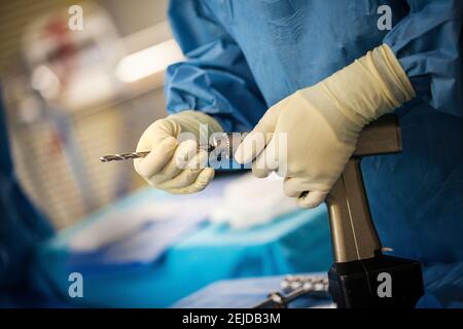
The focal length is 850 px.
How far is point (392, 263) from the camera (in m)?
0.862
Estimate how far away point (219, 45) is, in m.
1.123
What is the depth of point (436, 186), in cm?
101.0
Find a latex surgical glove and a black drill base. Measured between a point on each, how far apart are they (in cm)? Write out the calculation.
Latex surgical glove: at (325, 124), depth ≈ 88.1 cm
Black drill base: at (368, 283), depth ≈ 84.8 cm
Offset in the image plane ≈ 16.4 cm
Depth offset = 88.1 - 84.8 = 3.3 cm
Straight-line distance = √(offset in the image plane² + depth offset²) = √(16.4² + 3.3²) = 16.7 cm
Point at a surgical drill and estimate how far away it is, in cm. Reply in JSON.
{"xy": [353, 228], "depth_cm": 88.0}
